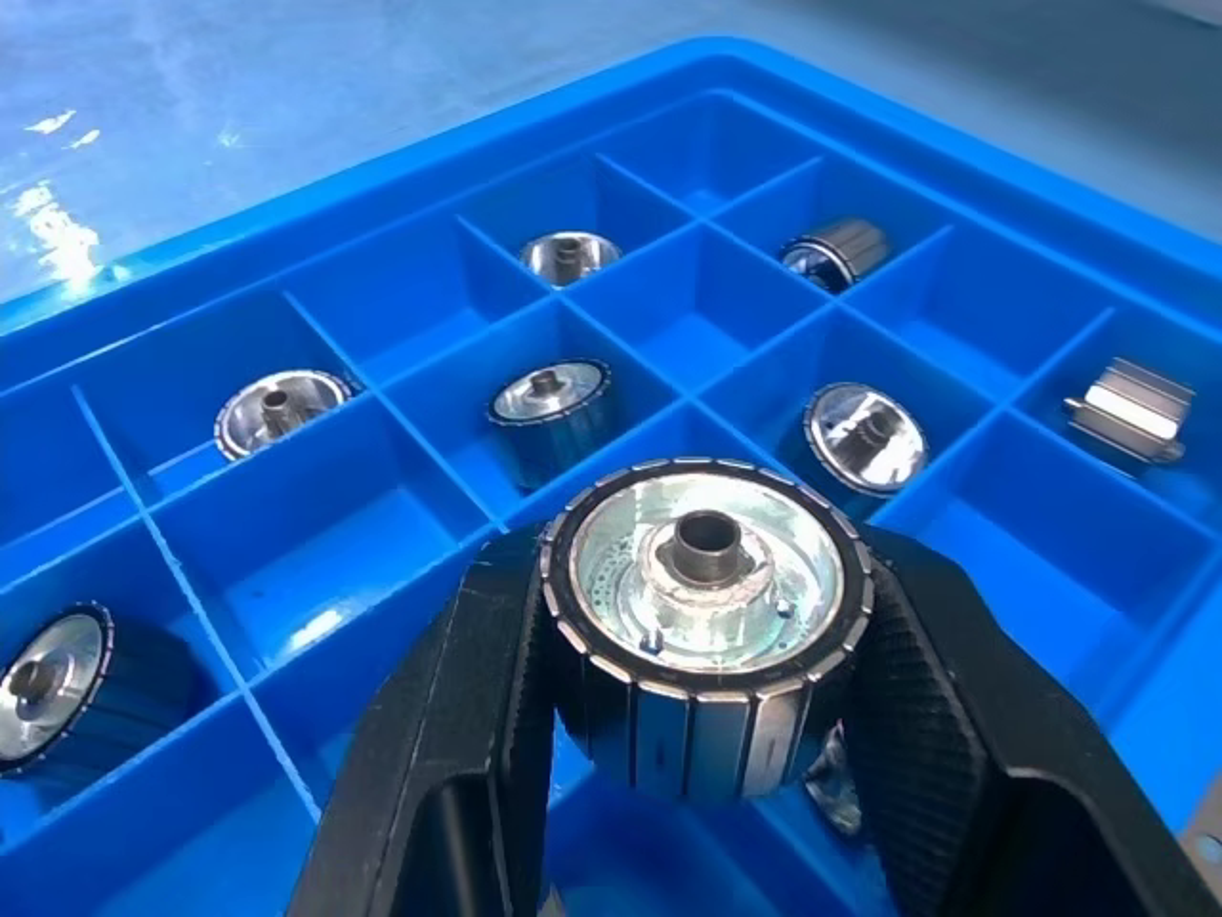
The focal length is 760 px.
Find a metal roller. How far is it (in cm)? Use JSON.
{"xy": [711, 591], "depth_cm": 7.7}
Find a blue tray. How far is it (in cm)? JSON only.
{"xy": [298, 562], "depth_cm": 18.0}
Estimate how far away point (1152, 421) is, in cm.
16.7
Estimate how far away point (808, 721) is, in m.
0.07
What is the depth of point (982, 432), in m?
0.17
